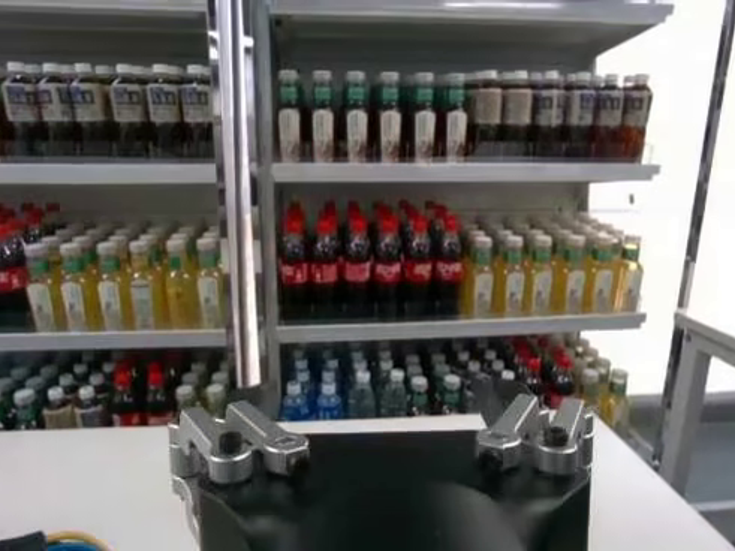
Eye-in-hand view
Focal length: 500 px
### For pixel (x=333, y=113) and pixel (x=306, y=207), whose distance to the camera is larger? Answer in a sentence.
Pixel (x=306, y=207) is farther.

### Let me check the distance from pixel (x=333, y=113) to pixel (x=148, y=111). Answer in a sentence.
It's about 39.2cm.

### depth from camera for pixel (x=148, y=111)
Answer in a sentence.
It's about 105.5cm away.

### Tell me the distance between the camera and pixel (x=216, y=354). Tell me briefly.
Maybe 133.3cm.

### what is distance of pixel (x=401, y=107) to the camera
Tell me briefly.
Maybe 110.9cm.

